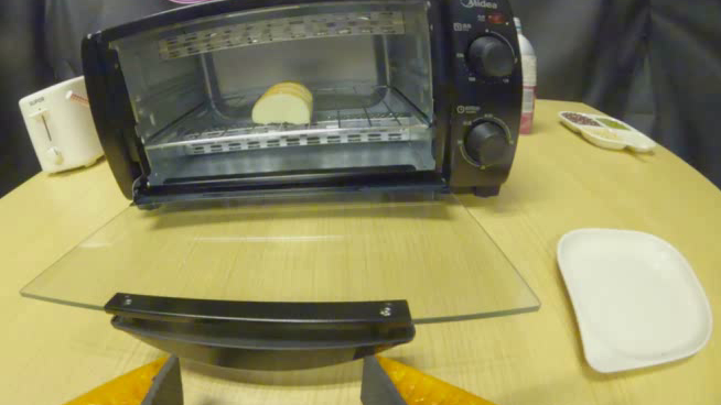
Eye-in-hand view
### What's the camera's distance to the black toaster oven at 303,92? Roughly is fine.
Its depth is about 33cm.

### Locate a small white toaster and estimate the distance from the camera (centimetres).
61,124, 40cm

